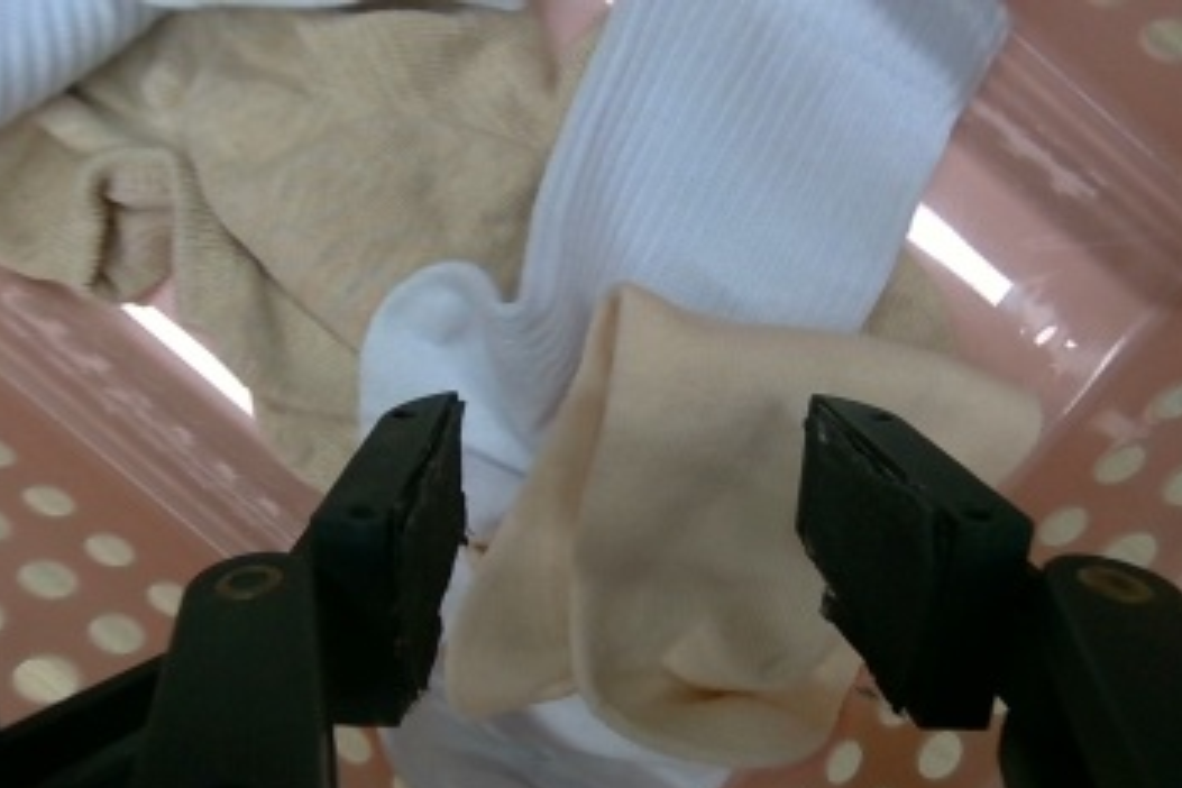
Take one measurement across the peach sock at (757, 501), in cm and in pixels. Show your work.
Physical span ≈ 7.4 cm
Opposite edges: (641, 743), (838, 334)
Span in pixels = √((838 - 641)² + (743 - 334)²) = 454 px
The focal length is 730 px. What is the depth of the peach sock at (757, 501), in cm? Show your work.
Depth = focal length × physical span / span in pixels = 730 × 7.4 / 454 = 11.9 cm
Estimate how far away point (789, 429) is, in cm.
11.4
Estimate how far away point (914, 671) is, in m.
0.071
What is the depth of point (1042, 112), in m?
0.144
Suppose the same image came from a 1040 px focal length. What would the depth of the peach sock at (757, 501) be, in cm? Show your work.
Depth = focal length × physical span / span in pixels = 1040 × 7.4 / 454 = 17.0 cm
